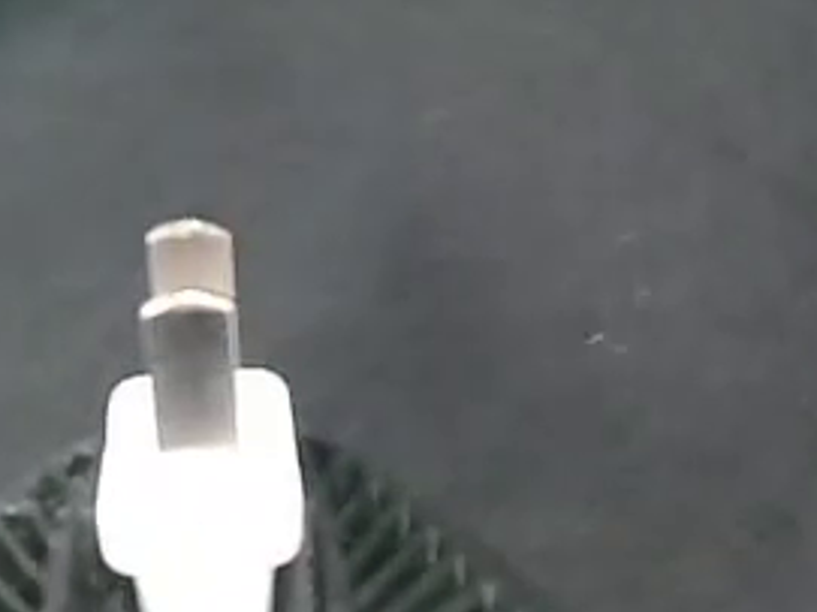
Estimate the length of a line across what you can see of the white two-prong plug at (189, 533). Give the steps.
True size ≈ 1.7 cm
Edge pixels: (97, 533), (302, 533)
Apparent size = 302 - 97 = 205 px
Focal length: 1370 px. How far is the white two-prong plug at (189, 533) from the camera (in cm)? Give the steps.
Distance from the camera = focal length * true size / apparent size = 1370 * 1.7 / 205 = 11.4 cm
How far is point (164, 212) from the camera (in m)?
0.149
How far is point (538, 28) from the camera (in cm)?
14.9
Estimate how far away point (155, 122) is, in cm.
14.6
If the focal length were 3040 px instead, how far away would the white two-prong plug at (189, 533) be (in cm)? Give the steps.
Distance from the camera = focal length * true size / apparent size = 3040 * 1.7 / 205 = 25.2 cm
